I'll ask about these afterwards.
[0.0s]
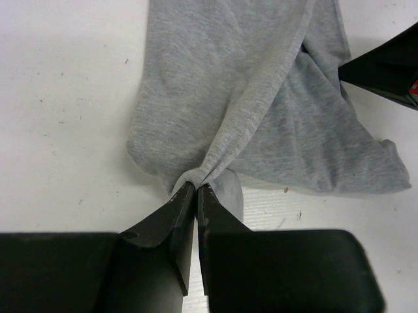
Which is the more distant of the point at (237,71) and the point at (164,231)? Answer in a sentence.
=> The point at (237,71) is more distant.
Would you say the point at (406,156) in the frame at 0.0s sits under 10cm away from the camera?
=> no
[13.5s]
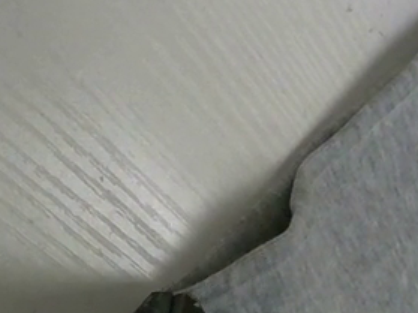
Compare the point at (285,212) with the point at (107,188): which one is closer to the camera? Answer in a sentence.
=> I'd say the point at (107,188).
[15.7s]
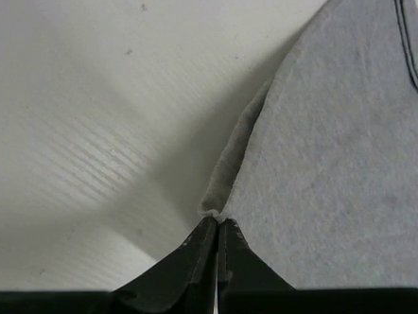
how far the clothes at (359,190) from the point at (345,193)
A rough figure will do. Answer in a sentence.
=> I get 2cm.
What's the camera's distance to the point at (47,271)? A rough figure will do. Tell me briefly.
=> Roughly 16cm from the viewpoint.
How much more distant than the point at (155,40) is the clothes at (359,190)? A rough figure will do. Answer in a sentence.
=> The clothes at (359,190) are farther by 9cm.
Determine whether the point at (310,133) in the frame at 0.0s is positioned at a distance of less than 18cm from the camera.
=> no
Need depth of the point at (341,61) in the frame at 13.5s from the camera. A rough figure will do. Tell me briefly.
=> 18cm or so.
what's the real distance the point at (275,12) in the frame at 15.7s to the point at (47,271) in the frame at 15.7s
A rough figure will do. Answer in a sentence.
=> I'd say 20cm.
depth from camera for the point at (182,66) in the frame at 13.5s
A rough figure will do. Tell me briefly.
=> Maybe 15cm.
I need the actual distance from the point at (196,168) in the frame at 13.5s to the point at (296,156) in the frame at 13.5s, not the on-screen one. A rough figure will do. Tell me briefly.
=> ~3cm
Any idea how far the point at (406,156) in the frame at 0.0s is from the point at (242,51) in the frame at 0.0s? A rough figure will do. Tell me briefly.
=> Around 21cm, point to point.
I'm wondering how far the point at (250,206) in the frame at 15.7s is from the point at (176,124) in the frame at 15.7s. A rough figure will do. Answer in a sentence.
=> It's about 7cm.
